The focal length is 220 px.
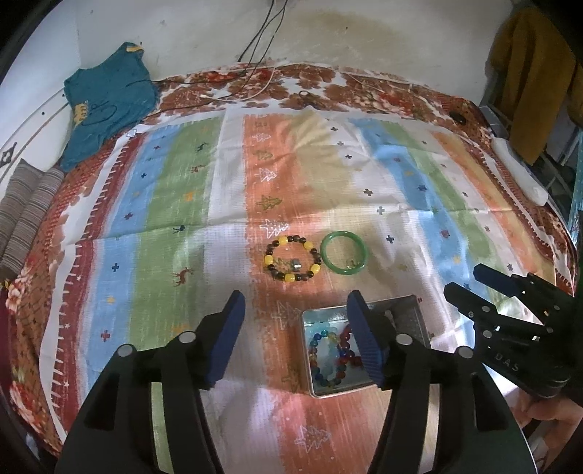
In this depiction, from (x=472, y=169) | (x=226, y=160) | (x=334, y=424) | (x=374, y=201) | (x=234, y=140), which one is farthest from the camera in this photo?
(x=472, y=169)

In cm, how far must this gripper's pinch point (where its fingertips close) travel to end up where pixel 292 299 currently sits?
16.5

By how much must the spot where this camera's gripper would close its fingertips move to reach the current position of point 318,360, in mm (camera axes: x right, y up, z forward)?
(28, -111, 112)

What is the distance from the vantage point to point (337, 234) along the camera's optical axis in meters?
0.353

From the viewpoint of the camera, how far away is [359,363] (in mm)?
242

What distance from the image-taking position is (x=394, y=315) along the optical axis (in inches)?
10.36

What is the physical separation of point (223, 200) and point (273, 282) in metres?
0.172

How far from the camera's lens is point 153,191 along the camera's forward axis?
369 mm

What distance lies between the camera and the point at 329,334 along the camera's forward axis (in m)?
0.260

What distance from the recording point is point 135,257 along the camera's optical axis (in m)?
0.289

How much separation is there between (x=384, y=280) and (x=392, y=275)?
0.050 ft

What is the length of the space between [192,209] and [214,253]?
101 millimetres

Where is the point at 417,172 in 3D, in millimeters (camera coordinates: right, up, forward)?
(295, 166, 469)

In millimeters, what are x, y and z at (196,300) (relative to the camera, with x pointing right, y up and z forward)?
(-130, -79, 267)

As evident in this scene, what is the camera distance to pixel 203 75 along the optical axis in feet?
2.171

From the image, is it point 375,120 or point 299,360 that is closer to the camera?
point 299,360

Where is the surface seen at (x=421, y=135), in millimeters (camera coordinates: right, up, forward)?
(433, 361, 618)

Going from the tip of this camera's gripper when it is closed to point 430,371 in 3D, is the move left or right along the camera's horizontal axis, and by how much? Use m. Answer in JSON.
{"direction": "right", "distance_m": 0.046}

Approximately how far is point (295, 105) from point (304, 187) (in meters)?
0.386

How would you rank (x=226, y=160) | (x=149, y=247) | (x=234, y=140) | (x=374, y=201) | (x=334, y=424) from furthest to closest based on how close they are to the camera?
1. (x=234, y=140)
2. (x=226, y=160)
3. (x=374, y=201)
4. (x=149, y=247)
5. (x=334, y=424)

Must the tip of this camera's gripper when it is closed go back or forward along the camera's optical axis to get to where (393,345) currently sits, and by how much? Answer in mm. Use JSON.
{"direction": "back", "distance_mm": 56}

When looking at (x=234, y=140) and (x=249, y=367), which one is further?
(x=234, y=140)

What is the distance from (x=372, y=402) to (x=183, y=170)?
51.0 centimetres

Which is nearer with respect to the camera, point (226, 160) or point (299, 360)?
point (299, 360)

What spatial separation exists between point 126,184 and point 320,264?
0.441m

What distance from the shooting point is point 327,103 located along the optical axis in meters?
0.644

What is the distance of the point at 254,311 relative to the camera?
0.268 meters
